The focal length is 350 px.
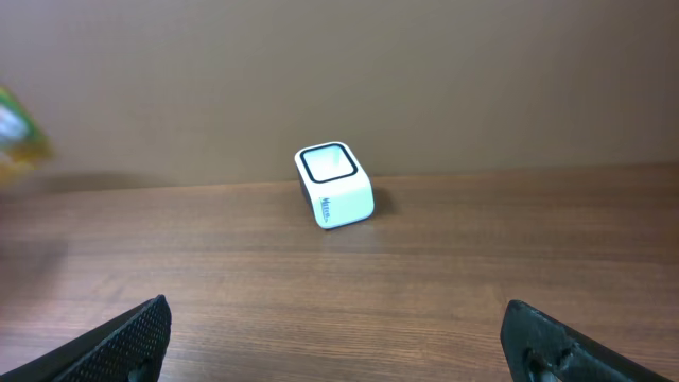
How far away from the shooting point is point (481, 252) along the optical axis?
0.41 m

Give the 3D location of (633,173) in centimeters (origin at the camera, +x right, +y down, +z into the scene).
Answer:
(45.6, -2.5, 52.1)

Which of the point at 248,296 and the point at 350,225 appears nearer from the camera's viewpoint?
the point at 248,296

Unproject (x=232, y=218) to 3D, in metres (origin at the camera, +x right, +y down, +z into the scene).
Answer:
(-0.170, 0.046, 0.566)

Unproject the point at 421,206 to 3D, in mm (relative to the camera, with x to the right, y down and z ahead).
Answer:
(129, 24, 518)

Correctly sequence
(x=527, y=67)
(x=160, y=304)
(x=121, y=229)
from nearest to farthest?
(x=160, y=304) → (x=527, y=67) → (x=121, y=229)

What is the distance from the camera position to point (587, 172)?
1.781ft

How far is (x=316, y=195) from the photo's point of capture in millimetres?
476

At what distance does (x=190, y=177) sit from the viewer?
2.347 feet

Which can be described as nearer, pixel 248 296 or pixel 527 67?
pixel 248 296

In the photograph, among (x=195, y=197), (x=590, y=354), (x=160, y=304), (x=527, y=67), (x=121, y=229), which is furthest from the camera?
(x=195, y=197)

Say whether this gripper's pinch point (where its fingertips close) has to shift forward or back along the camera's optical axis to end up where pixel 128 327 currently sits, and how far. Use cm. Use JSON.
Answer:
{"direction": "back", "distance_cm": 1.8}

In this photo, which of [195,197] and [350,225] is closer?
[350,225]

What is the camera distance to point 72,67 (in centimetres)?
64.4

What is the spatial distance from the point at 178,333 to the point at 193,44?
1.527ft

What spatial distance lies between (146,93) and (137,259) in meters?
0.33

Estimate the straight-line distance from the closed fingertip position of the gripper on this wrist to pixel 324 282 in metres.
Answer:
0.31

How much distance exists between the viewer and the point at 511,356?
90 mm

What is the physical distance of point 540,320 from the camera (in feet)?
0.26

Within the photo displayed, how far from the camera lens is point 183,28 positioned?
572 mm

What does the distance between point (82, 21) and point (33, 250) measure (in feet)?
1.31

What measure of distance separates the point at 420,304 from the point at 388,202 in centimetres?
22.2

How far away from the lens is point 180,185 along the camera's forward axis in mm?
729

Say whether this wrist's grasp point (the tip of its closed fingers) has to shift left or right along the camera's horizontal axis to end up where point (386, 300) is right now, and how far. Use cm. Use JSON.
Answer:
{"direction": "right", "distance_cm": 5.2}

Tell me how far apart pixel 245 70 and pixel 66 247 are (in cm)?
41.0

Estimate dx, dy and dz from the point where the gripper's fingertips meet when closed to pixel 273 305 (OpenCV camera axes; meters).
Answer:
(-0.068, 0.089, 0.276)

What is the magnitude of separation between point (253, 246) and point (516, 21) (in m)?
0.49
